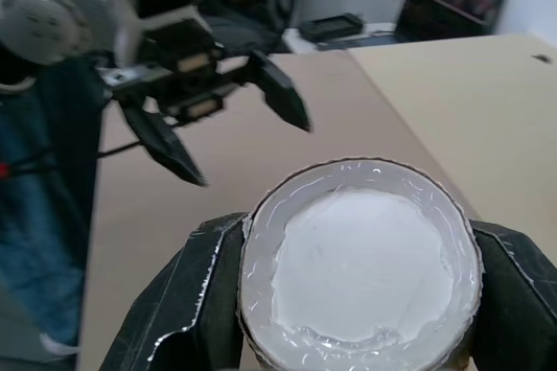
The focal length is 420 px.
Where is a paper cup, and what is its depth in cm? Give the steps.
Position in the image: (361, 279)
Endpoints: (241, 265), (479, 284)
Apparent size = √((479 - 241)² + (284 - 265)²) = 239 px
Real size ≈ 4.6 cm
Depth = focal length × real size / apparent size = 420 × 4.6 / 239 = 8.1 cm
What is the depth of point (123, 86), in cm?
24.2
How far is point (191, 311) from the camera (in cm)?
6.2
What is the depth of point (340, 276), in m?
0.08
